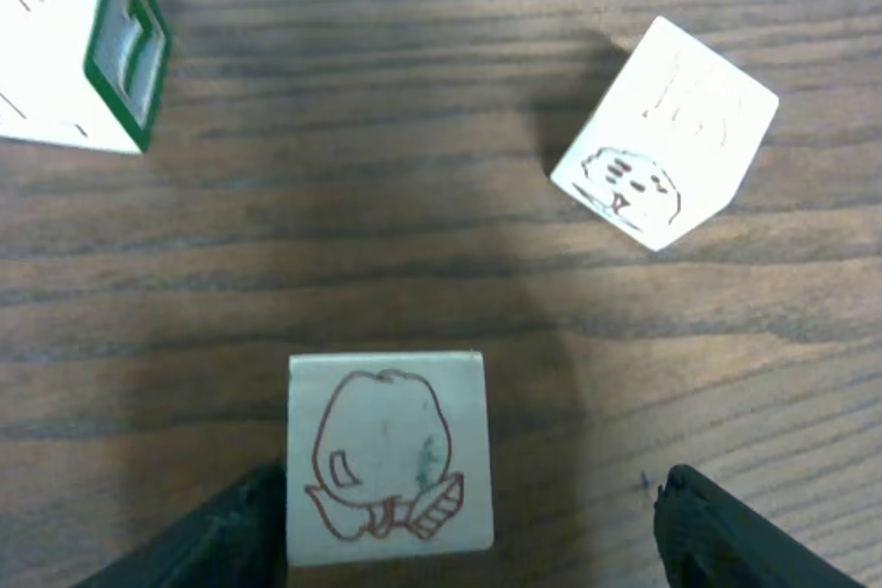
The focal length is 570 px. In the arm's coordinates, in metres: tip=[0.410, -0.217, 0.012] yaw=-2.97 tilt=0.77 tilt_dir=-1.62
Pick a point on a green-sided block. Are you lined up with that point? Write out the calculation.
Green-sided block: pixel (51, 58)
Going straight down, the gripper lands at: (469, 496)
Gap right in the picture ≈ -0.072 m
Gap up in the picture ≈ 0.067 m
Picture right, in the arm's axes = (cos(yaw), sin(yaw)) = (cos(-2.97), sin(-2.97)) = (-0.985, -0.171)
Picture up, in the arm's axes = (-sin(yaw), cos(yaw)) = (0.171, -0.985)
Move = gap right × picture right + gap up × picture up = -0.072 × (-0.985, -0.171) + 0.067 × (0.171, -0.985) = (0.082, -0.054) m
Target = tip + move = (0.410, -0.217) + (0.082, -0.054) = (0.492, -0.271) m
Length of the move = √(0.082² + (-0.054)²) = 0.098 m
Lined up (within 0.02 m)? 0.098 ≥ 0.02, so no
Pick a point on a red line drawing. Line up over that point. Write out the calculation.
Red line drawing: pixel (387, 452)
Going straight down, the gripper lands at: (469, 496)
Gap right in the picture ≈ -0.015 m
Gap up in the picture ≈ 0.007 m
Picture right, in the arm's axes = (cos(yaw), sin(yaw)) = (cos(-2.97), sin(-2.97)) = (-0.985, -0.171)
Picture up, in the arm's axes = (-sin(yaw), cos(yaw)) = (0.171, -0.985)
Move = gap right × picture right + gap up × picture up = -0.015 × (-0.985, -0.171) + 0.007 × (0.171, -0.985) = (0.016, -0.004) m
Target = tip + move = (0.410, -0.217) + (0.016, -0.004) = (0.426, -0.221) m
Length of the move = √(0.016² + (-0.004)²) = 0.016 m
Lined up before moving (within 0.02 m)? 0.016 < 0.02, so yes
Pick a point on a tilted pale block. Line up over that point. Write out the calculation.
Tilted pale block: pixel (664, 133)
Going straight down, the gripper lands at: (469, 496)
Gap right in the picture ≈ 0.034 m
Gap up in the picture ≈ 0.066 m
Picture right, in the arm's axes = (cos(yaw), sin(yaw)) = (cos(-2.97), sin(-2.97)) = (-0.985, -0.171)
Picture up, in the arm's axes = (-sin(yaw), cos(yaw)) = (0.171, -0.985)
Move = gap right × picture right + gap up × picture up = 0.034 × (-0.985, -0.171) + 0.066 × (0.171, -0.985) = (-0.022, -0.071) m
Target = tip + move = (0.410, -0.217) + (-0.022, -0.071) = (0.388, -0.288) m
Length of the move = √((-0.022)² + (-0.071)²) = 0.074 m
Lined up before moving (within 0.02 m)? 0.074 ≥ 0.02, so no
